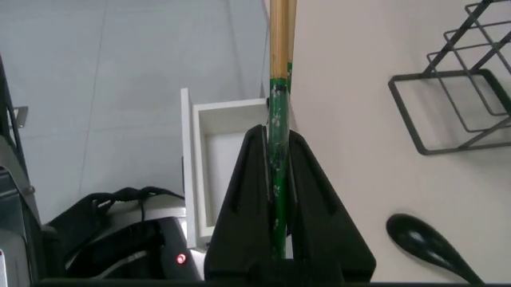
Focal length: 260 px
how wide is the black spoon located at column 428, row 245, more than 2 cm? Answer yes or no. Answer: yes
